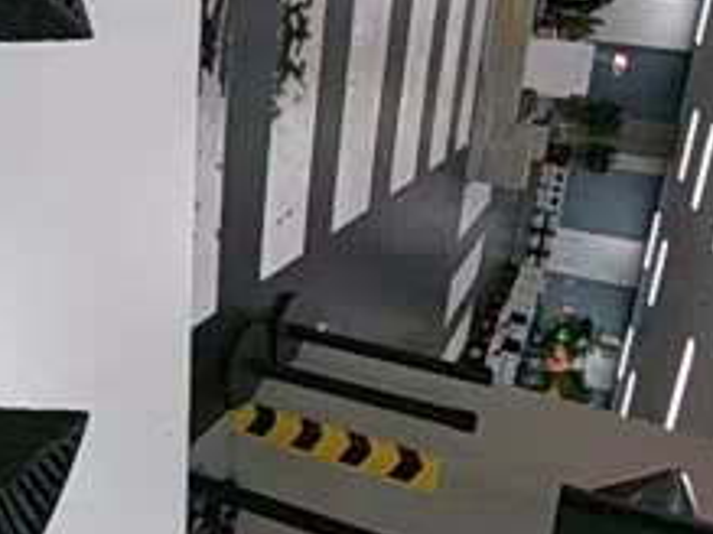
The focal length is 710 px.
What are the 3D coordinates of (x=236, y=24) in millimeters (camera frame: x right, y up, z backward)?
(-370, 746, -2115)

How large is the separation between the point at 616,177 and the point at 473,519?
12.41 metres

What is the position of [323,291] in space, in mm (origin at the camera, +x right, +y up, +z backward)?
(-160, -113, -3428)

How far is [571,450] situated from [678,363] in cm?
674.0

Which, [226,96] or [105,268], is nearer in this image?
[105,268]

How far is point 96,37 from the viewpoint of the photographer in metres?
0.48

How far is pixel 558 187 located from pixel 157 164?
14.17 metres

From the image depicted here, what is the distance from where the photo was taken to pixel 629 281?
45.733 feet

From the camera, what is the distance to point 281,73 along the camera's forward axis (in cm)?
247.5

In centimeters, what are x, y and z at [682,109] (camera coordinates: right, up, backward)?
(607.3, 296.6, -1310.7)

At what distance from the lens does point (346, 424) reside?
2711 millimetres

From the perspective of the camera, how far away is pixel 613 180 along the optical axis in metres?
13.72

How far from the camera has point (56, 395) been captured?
52.8 cm

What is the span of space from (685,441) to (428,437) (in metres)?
1.08

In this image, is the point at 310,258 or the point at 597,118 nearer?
the point at 310,258

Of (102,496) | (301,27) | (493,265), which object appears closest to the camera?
(102,496)

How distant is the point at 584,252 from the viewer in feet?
46.34

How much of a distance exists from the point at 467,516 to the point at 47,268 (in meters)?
2.25

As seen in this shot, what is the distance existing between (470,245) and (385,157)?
407.4 centimetres

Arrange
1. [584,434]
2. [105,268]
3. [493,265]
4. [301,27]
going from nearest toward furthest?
[105,268] < [301,27] < [584,434] < [493,265]

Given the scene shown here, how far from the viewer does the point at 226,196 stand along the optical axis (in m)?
2.30

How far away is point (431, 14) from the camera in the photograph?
4.21m

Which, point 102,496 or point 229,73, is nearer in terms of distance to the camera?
point 102,496
